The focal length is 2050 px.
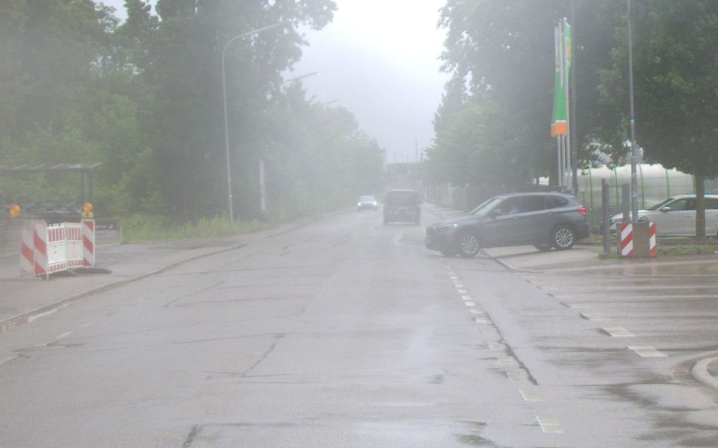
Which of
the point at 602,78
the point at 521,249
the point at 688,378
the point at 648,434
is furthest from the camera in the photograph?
the point at 602,78

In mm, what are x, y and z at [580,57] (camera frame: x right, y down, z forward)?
(7264, -5448, 67135)

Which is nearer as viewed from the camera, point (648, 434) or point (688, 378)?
point (648, 434)

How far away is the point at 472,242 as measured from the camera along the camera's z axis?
53.9 metres

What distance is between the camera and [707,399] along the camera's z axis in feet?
51.8

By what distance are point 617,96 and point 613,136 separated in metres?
1.44

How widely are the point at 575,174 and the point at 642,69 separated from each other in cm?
967

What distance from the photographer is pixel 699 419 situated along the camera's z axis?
14652 millimetres

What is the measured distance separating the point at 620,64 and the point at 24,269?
3636cm

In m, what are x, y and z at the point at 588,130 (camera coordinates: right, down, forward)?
(8.03, -3.27, 71.45)

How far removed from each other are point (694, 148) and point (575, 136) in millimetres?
11033

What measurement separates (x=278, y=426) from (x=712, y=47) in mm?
34039

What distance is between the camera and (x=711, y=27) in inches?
1853

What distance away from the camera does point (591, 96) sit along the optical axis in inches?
2803

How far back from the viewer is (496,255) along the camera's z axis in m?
54.1

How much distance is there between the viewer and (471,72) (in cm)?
7545

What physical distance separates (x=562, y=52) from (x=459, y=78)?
375 centimetres

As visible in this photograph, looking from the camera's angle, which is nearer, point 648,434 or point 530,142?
point 648,434

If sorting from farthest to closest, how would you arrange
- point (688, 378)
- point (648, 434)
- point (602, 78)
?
point (602, 78), point (688, 378), point (648, 434)

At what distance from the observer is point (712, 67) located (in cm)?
4717

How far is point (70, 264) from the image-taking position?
42073 millimetres

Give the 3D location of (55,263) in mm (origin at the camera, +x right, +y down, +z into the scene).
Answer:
(-5967, 776, 40634)

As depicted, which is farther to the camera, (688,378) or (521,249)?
(521,249)
